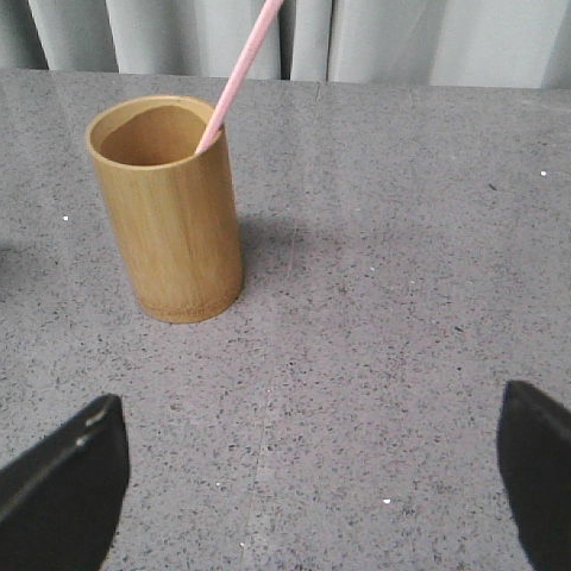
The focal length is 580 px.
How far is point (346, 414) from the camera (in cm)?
34.8
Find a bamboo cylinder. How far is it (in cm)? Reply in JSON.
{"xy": [168, 196], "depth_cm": 31.9}
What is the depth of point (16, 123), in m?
0.58
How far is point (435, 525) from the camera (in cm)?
30.2
